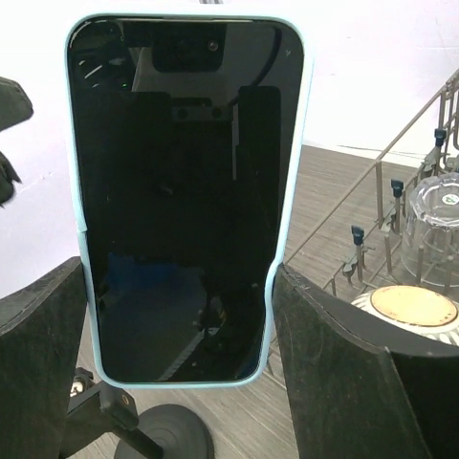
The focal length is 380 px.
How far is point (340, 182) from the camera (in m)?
0.605
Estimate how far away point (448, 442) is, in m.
0.054
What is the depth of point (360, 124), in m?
0.649
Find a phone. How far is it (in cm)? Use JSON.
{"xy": [188, 95], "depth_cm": 11.3}
